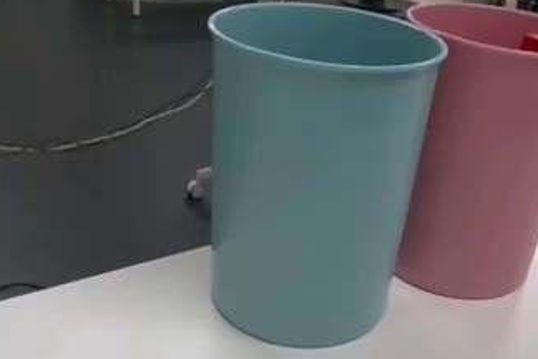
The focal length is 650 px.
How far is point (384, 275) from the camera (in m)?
0.505
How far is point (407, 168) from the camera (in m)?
0.455
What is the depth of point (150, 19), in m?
4.442
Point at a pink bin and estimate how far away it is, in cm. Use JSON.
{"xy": [495, 145], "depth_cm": 49.5}
